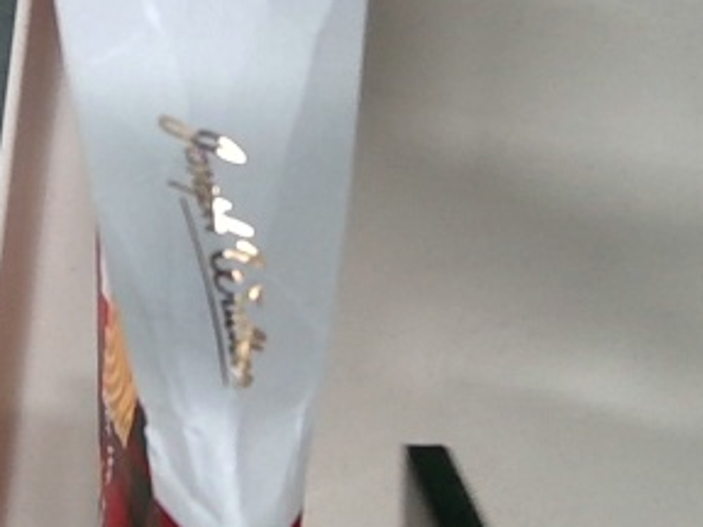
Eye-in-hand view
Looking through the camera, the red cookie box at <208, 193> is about 4.1 inches away.
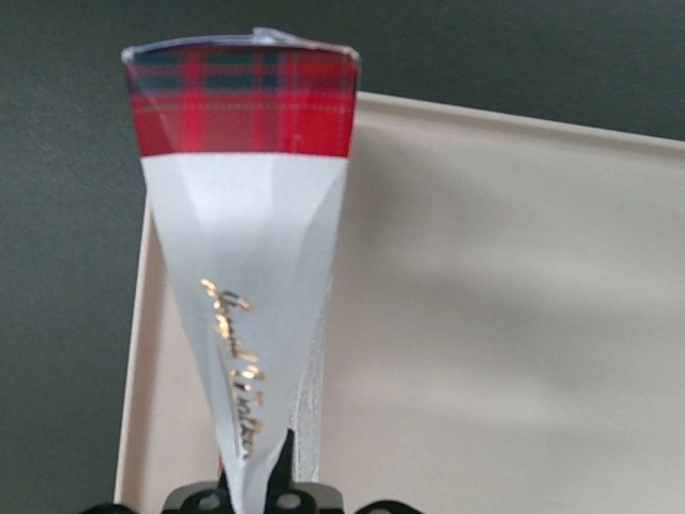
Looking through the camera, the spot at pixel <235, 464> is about 4.4 inches away.
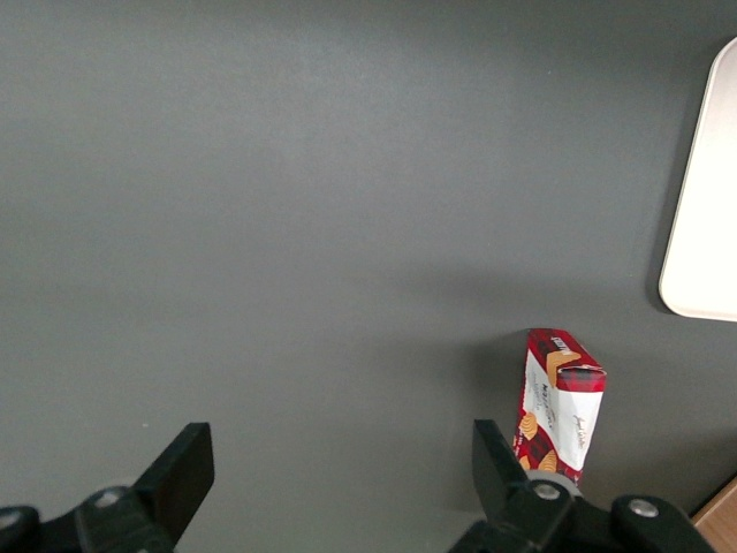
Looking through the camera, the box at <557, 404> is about 15.8 inches away.
